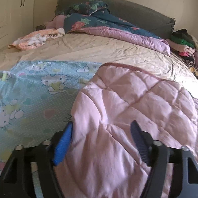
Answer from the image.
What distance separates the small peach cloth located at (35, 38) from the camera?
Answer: 58.3 centimetres.
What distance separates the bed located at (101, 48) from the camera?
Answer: 60.8 centimetres.
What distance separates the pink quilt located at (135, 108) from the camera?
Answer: 16.4 centimetres.
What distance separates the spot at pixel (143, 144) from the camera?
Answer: 7.4 centimetres.
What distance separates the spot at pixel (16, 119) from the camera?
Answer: 19.5 centimetres.
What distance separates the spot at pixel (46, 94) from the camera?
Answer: 26.6 centimetres.
